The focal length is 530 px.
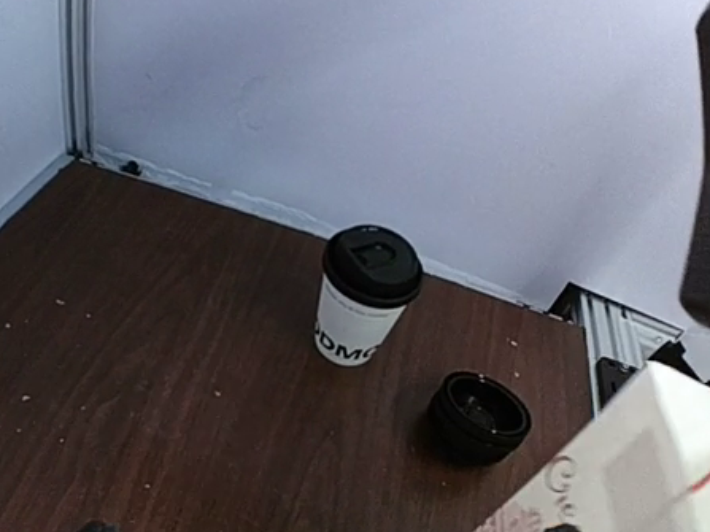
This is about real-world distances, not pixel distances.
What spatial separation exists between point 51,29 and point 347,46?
35.8cm

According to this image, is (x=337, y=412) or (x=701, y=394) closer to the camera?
(x=701, y=394)

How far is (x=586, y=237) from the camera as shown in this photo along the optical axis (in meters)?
0.639

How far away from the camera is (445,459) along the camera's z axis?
0.459m

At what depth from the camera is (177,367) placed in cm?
45.7

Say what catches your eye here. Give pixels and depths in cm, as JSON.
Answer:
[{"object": "white paper bag", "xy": [645, 523], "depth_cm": 18.2}, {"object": "loose black lid", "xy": [478, 415], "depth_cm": 46.5}]

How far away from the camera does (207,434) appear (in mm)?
420

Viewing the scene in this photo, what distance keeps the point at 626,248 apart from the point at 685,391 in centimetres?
48.2

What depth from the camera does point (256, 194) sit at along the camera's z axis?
0.694 m

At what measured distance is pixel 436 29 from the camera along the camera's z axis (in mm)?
518

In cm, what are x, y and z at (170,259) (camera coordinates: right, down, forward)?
(-19.7, -0.8, 54.9)

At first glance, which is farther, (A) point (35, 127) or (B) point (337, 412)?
(A) point (35, 127)

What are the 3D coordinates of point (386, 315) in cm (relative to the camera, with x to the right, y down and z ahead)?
(2.7, 4.1, 44.8)

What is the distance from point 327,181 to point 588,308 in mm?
383

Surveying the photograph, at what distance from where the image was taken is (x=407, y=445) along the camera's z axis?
46.2 centimetres

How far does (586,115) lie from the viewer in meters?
0.542

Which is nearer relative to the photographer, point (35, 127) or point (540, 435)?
point (540, 435)

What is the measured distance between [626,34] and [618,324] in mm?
380
